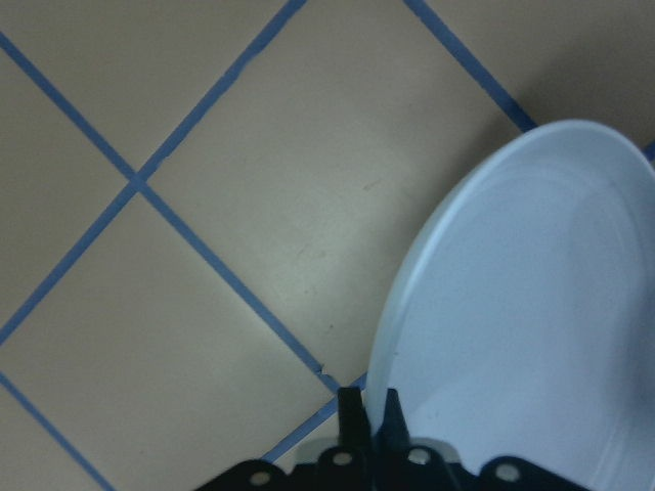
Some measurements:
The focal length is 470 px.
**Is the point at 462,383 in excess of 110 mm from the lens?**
yes

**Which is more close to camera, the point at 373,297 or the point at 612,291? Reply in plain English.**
the point at 612,291

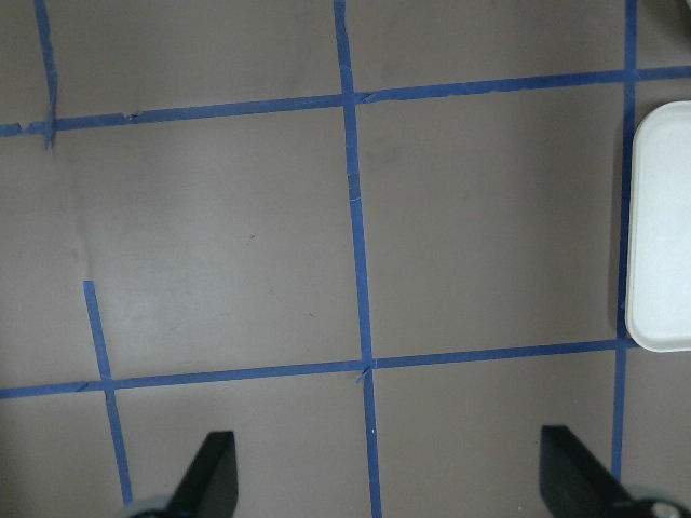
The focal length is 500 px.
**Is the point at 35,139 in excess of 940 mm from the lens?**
no

